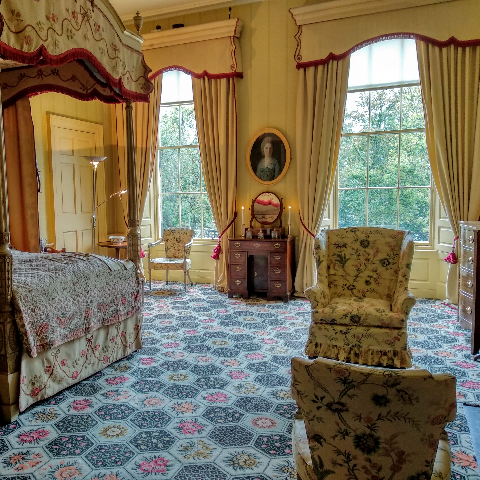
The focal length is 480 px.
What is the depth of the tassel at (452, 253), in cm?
569.3
